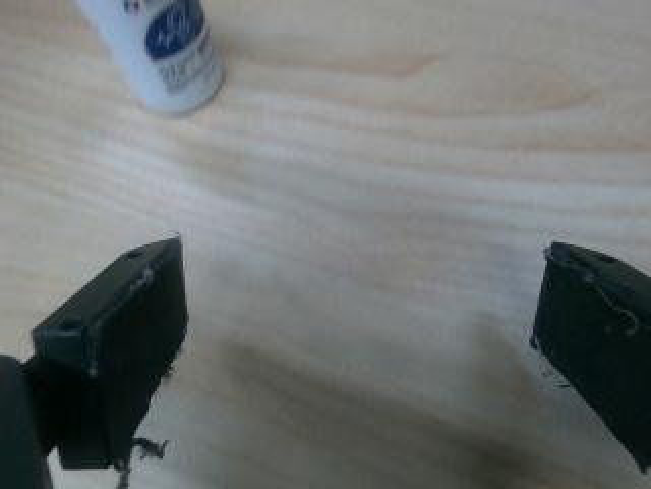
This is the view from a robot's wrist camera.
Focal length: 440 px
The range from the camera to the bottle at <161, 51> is 0.123 meters.
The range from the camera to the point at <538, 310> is 0.110 meters.
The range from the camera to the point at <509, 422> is 0.103 meters.
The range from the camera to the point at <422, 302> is 0.116 meters.
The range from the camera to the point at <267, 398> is 0.107 meters.
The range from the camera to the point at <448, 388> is 0.106 meters.
